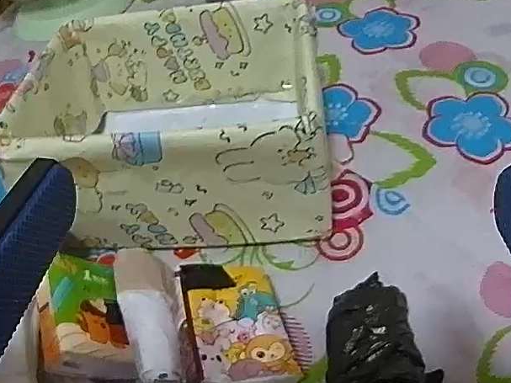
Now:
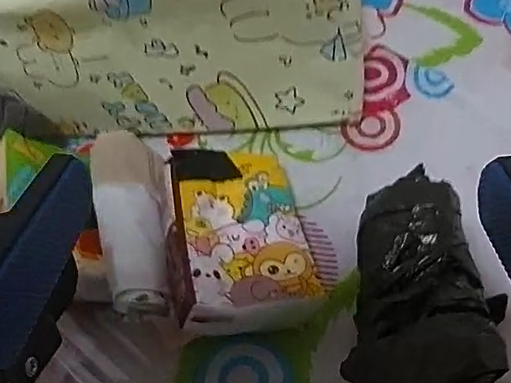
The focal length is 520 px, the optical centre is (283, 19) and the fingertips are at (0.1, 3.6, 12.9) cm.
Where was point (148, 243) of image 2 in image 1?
[165, 336]
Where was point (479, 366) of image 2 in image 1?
out of view
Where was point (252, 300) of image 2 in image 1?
[245, 376]
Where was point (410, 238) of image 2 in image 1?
[365, 330]
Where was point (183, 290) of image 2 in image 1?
[194, 370]
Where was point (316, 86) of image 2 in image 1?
[293, 212]
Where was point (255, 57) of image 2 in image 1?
[244, 193]
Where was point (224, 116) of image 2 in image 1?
[220, 235]
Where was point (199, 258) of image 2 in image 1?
[205, 347]
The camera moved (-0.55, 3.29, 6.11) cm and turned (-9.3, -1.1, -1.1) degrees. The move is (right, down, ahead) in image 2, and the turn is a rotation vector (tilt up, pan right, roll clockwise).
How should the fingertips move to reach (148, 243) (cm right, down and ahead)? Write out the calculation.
Same point in image 1: (165, 336)
Lens distortion: too large to triangulate
Depth by eye ~ 17.6 cm
Right of the camera ~ -5.0 cm
Down from the camera ~ 8.4 cm
From the fingertips = (right, down, depth) - fingertips = (-5.0, 8.4, 17.6) - (0.1, 3.6, 12.9) = (-5.1, 4.8, 4.7) cm
Between the fingers? no
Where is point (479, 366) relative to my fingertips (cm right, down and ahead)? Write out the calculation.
Same point in image 1: out of view, so can't triangulate
Depth by eye ~ 11.1 cm
Right of the camera ~ 5.3 cm
Down from the camera ~ 9.5 cm
From the fingertips = (right, down, depth) - fingertips = (5.3, 9.5, 11.1) - (0.1, 3.6, 12.9) = (5.2, 5.9, -1.8) cm
Between the fingers? no
